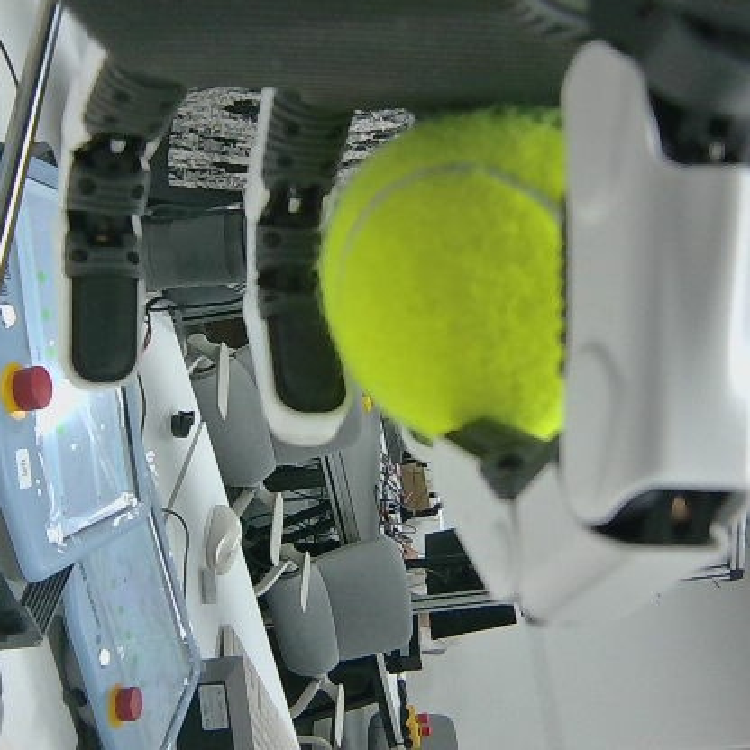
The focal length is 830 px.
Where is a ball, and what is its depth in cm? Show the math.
Pixel: (451, 267)
Edge pixels: (441, 118), (441, 439)
Apparent size = 439 - 118 = 321 px
Actual size ≈ 4.3 cm
Distance = focal length * actual size / apparent size = 830 * 4.3 / 321 = 11.1 cm
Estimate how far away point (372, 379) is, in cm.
12.0
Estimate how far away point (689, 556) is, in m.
0.080
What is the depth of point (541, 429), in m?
0.110
